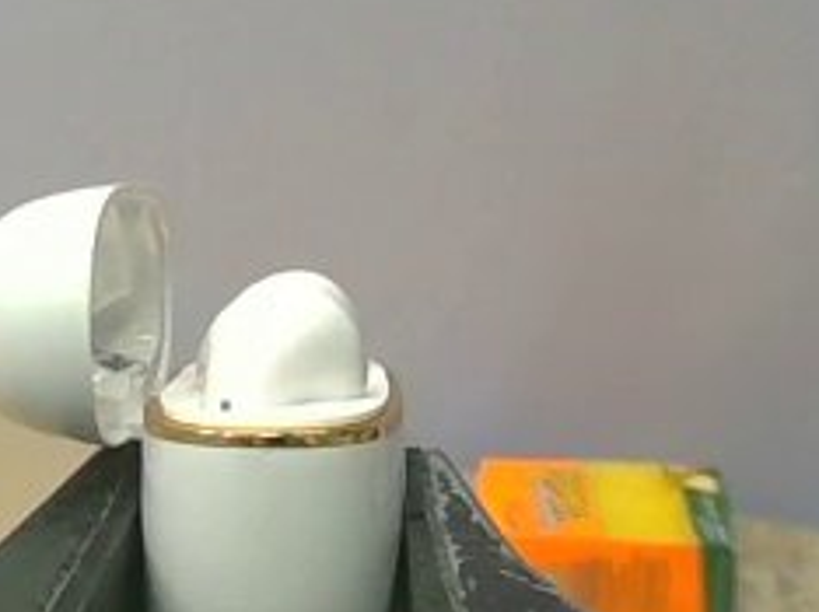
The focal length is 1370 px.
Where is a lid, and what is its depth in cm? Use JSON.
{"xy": [64, 312], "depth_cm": 10.9}
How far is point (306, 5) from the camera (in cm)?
75.5
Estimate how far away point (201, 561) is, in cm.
11.1
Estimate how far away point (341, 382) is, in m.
0.117
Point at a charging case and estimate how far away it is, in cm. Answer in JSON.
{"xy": [271, 554], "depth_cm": 11.0}
